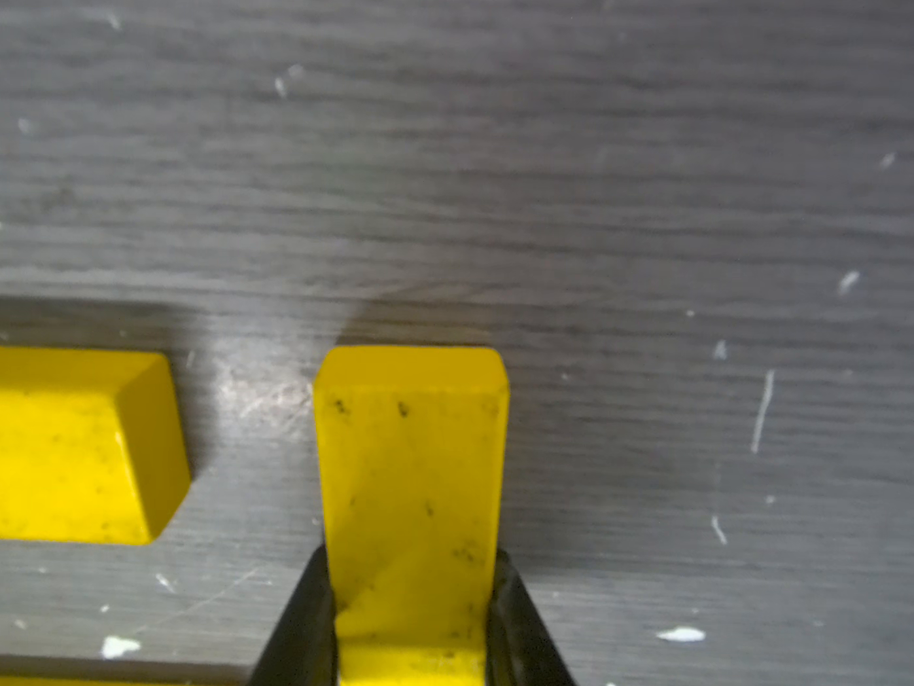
Measured from the fingertips in the gripper frame, the yellow bar located at <407, 407> lies 0.4 cm to the left, 4.7 cm up and 0.9 cm back.
